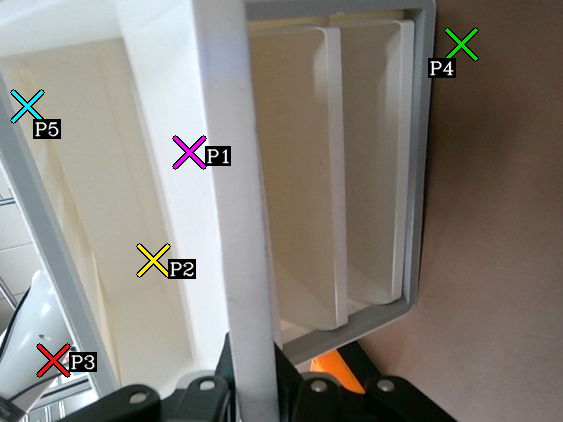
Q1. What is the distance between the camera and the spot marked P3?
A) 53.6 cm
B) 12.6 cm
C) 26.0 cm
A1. A

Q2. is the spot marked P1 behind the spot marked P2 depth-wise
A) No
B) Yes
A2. A

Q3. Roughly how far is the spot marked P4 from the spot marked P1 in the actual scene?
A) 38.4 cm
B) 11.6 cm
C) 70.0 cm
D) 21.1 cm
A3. D

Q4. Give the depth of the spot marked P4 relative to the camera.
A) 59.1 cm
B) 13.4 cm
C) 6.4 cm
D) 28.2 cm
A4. D

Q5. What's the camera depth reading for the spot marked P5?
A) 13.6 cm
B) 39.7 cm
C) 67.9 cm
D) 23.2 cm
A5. D

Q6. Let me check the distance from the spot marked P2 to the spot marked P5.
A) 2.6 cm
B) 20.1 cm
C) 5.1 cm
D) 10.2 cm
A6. B

